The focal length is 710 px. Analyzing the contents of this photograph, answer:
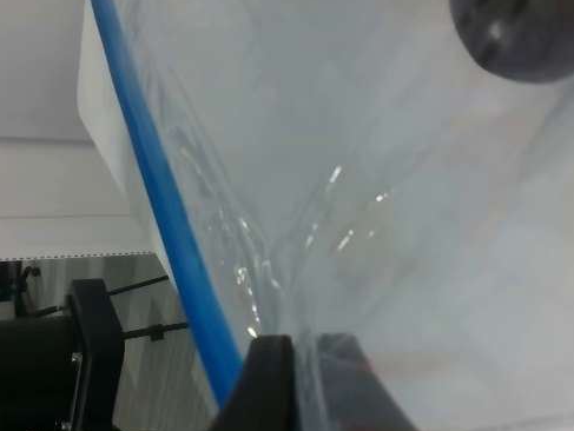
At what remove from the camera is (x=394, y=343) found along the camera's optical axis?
31.1cm

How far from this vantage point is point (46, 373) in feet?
1.912

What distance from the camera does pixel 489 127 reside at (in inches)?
10.45

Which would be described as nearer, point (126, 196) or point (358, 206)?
point (358, 206)

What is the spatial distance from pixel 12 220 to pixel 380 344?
133.4 cm

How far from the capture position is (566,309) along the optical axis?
239 mm

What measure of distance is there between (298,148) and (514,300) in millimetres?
153

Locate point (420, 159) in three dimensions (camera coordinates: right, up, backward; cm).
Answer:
(5.6, 2.4, -30.1)

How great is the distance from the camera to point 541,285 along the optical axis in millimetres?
248

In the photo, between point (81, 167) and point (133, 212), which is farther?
point (81, 167)

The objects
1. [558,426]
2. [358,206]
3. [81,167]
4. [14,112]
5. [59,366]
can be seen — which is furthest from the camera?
[81,167]

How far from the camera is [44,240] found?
1539mm

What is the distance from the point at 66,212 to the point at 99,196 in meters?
0.079

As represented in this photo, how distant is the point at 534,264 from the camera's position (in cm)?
25.0

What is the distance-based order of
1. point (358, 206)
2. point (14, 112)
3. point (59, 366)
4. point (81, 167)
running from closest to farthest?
point (358, 206), point (59, 366), point (14, 112), point (81, 167)

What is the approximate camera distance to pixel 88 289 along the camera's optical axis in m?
0.625

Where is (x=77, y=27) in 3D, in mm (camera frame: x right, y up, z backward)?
(-258, 231, -873)

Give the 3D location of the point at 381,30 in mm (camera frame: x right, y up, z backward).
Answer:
(43, 85, -325)

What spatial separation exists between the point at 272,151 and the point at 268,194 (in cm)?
2.7

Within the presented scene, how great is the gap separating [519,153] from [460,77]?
0.044m

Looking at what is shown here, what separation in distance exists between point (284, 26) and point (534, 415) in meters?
0.245

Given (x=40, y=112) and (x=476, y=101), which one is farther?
(x=40, y=112)

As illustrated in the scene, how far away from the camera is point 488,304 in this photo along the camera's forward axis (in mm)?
269
